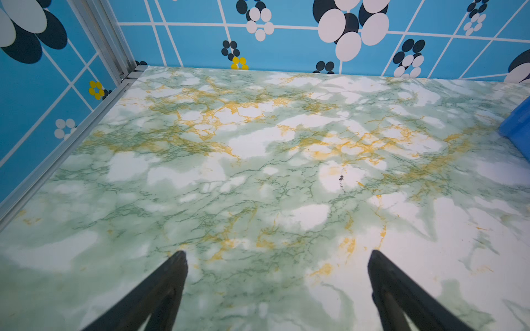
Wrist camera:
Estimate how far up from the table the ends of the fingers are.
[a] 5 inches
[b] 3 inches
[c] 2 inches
b
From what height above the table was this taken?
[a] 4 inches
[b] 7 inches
b
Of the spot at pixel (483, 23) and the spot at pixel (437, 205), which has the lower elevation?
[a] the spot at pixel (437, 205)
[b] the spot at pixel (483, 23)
a
